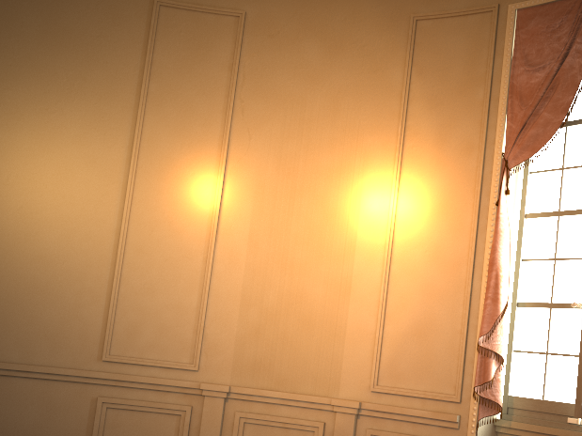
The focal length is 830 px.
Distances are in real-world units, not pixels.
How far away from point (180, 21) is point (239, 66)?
58 cm

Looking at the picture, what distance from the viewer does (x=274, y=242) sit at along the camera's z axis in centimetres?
635

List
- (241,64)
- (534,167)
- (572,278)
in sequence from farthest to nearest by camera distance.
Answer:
(241,64), (534,167), (572,278)

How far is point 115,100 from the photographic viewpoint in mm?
6582

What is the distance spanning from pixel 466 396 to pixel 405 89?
7.51 ft

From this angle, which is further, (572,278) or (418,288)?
(418,288)

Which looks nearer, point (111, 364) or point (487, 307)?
point (487, 307)

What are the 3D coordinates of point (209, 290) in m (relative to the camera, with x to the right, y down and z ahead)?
(-0.61, 0.55, 6.37)

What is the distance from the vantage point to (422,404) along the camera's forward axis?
5629 millimetres

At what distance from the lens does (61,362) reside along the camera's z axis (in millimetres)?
6245

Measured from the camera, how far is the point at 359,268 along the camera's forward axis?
6085mm

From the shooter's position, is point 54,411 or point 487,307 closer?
point 487,307

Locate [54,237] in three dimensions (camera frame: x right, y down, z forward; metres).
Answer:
(-1.73, 0.15, 6.36)

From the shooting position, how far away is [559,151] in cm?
557

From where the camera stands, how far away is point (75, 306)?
632cm

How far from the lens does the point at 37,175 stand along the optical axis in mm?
6381

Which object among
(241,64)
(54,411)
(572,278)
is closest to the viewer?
(572,278)

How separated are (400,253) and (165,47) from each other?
8.07ft

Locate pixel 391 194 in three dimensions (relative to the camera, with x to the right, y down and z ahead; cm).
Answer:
(73, -17, 607)

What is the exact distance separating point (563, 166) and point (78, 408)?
12.7ft

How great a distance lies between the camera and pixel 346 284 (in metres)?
6.10

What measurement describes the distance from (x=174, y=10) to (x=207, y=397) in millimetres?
3005

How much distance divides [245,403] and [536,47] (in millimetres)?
3280
